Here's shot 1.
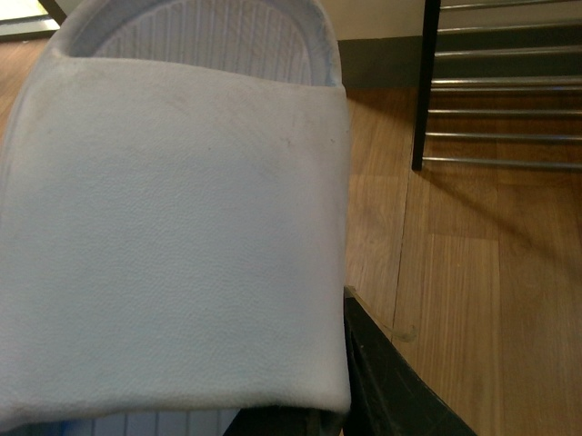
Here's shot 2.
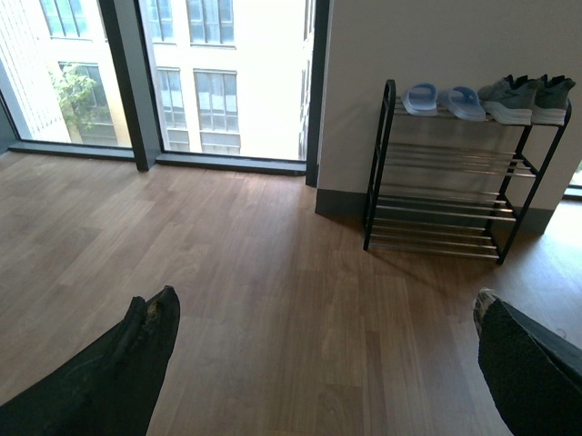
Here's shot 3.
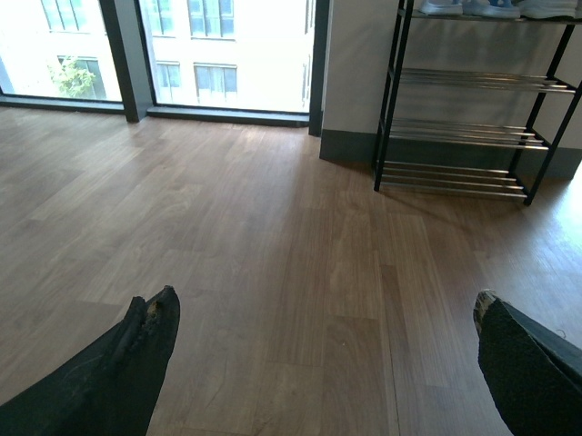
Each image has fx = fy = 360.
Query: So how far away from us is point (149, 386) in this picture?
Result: 3.3 inches
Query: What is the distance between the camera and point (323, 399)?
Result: 23.8 inches
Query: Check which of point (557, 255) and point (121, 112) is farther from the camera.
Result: point (121, 112)
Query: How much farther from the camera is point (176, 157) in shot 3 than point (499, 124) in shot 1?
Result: 30.6 inches
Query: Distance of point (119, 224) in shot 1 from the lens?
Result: 2.5 inches
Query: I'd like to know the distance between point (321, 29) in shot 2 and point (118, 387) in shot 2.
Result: 56.8 inches
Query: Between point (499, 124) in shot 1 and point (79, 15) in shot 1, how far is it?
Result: 28.3 inches
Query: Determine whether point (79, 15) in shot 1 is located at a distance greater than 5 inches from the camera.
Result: no
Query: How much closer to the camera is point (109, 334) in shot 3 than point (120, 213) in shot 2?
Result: 53.2 inches
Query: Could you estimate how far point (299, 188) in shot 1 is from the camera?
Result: 2.8 inches
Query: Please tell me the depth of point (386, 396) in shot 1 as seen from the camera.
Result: 2.4 inches
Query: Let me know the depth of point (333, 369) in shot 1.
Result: 2.5 inches
